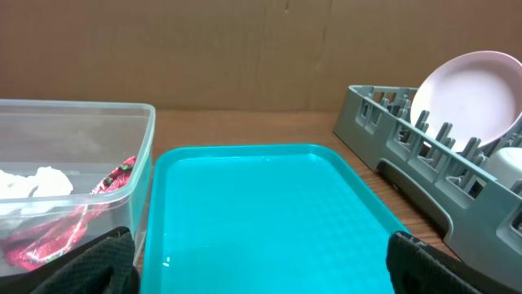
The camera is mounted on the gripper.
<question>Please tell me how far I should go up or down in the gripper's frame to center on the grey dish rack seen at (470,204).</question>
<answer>The up/down offset of the grey dish rack seen at (470,204) from the tool axis, in the gripper's own frame, is 12.2 centimeters down.</answer>
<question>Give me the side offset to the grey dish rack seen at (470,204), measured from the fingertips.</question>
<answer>About 24.4 centimeters right, I think.</answer>
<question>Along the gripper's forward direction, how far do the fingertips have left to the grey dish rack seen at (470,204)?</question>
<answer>The grey dish rack seen at (470,204) is 17.7 centimeters ahead.</answer>
